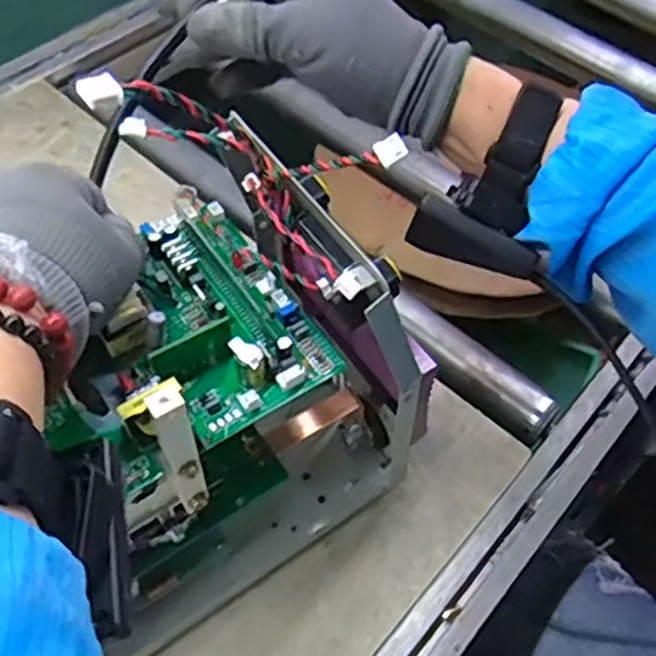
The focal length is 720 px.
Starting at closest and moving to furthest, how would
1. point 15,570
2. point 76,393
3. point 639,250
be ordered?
point 15,570, point 76,393, point 639,250

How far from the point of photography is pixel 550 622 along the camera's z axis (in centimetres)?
58.3

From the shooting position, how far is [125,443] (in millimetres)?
317

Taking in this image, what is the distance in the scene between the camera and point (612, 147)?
33.5 centimetres

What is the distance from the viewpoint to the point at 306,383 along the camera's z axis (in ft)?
1.104

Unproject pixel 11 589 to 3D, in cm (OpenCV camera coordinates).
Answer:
(-7.1, 5.9, 17.1)

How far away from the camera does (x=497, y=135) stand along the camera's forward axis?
362 millimetres

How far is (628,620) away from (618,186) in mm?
390

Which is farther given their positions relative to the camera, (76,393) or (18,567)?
(76,393)

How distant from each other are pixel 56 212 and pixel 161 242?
85mm

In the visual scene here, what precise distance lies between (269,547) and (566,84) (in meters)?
0.677

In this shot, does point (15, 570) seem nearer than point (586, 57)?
Yes

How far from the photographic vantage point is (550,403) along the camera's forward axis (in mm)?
558

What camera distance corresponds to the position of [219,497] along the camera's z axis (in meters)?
0.399

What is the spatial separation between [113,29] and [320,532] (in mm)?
587

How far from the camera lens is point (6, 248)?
0.778 feet

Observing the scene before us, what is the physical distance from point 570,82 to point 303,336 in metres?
0.668

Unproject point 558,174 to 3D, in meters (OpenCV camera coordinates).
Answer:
(0.113, -0.075, 0.342)

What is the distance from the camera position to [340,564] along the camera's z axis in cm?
47.4

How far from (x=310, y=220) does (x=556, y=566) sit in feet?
1.392

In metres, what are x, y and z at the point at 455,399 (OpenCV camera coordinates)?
(0.098, 0.054, 0.540)

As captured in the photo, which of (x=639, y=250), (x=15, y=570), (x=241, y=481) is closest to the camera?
(x=15, y=570)

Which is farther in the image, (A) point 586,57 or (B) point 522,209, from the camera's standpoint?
(A) point 586,57
